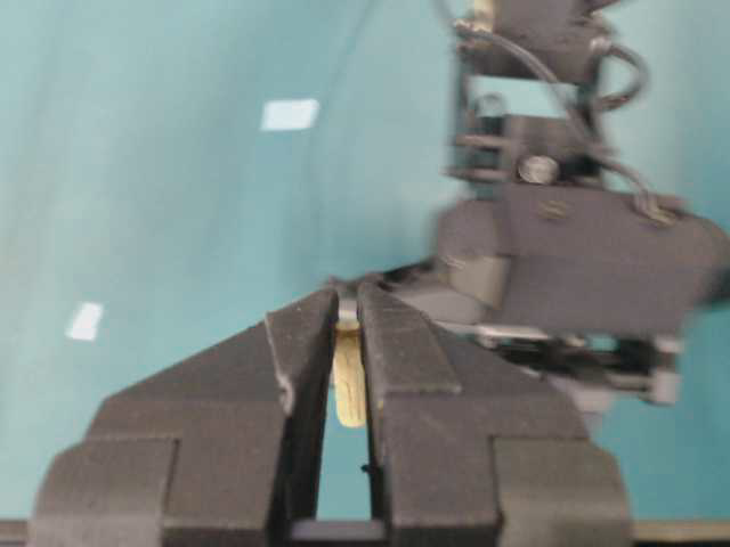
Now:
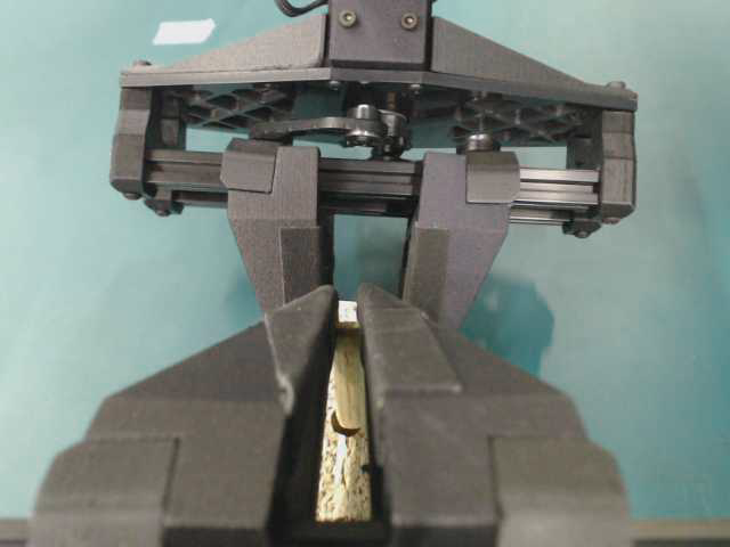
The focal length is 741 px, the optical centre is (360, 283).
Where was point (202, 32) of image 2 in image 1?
[302, 115]
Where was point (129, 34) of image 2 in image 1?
[237, 116]
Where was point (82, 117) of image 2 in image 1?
[216, 216]
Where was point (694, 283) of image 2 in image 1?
[693, 384]
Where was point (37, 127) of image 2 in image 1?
[180, 226]
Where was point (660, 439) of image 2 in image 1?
[663, 510]
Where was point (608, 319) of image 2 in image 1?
[633, 416]
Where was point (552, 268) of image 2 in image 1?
hidden
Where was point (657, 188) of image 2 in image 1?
hidden
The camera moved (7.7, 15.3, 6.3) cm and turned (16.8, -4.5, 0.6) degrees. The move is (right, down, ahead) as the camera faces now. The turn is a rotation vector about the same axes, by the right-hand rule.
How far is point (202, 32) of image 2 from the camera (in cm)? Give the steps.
In image 1: (302, 115)
Lens distortion: small
Corrected for the turn = (302, 115) rotated by (-16.8, 4.5, -0.6) degrees = (361, 336)
Shift in y = 336 - 32 = 304 px
Pixels from centre = 336 - 283 = 53 px
Depth = (focal length × move down - pixels from centre × move ahead) / shift = (741 × 15.3 - 53 × 6.3) / 304 = (11337.3 - 333.9) / 304 = 11003.4 / 304 = 36.2 cm
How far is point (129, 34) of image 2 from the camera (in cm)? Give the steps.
In image 1: (237, 116)
Lens distortion: small
Corrected for the turn = (237, 116) rotated by (-16.8, 4.5, -0.6) degrees = (298, 338)
Shift in y = 338 - 34 = 304 px
Pixels from centre = 338 - 283 = 55 px
Depth = (focal length × move down - pixels from centre × move ahead) / shift = (741 × 15.3 - 55 × 6.3) / 304 = (11337.3 - 346.5) / 304 = 10990.8 / 304 = 36.2 cm
